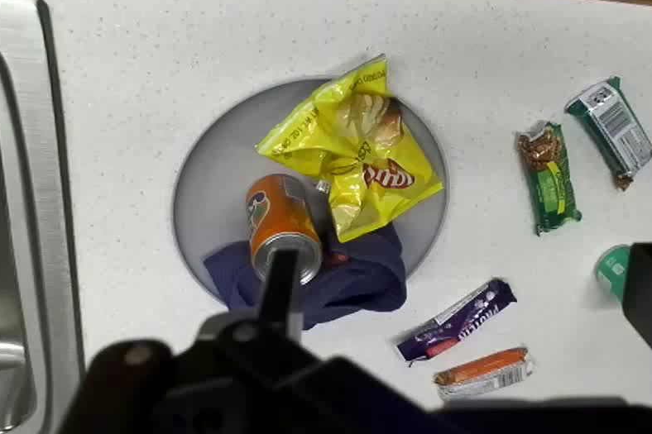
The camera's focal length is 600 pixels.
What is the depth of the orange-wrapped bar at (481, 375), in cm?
77.8
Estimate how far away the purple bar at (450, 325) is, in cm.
70.0
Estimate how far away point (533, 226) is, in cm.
66.3
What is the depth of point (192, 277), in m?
0.592
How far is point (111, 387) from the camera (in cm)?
9.7
